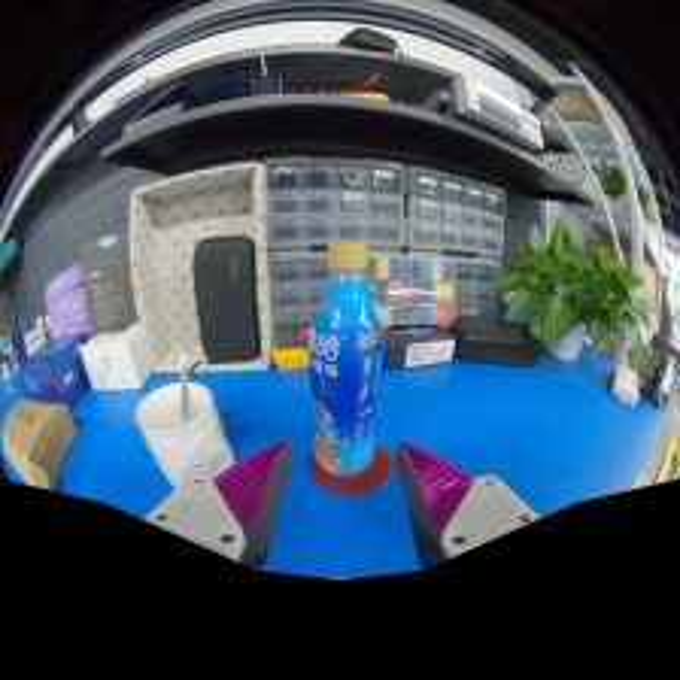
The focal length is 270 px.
the depth at the leafy green plant at pixel (557, 283)? Give it in millimetres. -> approx. 376 millimetres
the depth at the white cup at pixel (198, 447)? Give it in millimetres. -> approx. 189 millimetres
the depth at the yellow cap at pixel (356, 256)? Give it in millimetres. -> approx. 176 millimetres
the depth at the blue bottle at pixel (344, 335)? Give it in millimetres. -> approx. 183 millimetres
Before the grasp: does the blue bottle at pixel (344, 335) fit within a 30 millimetres grip aperture? Reply YES or NO. -> NO
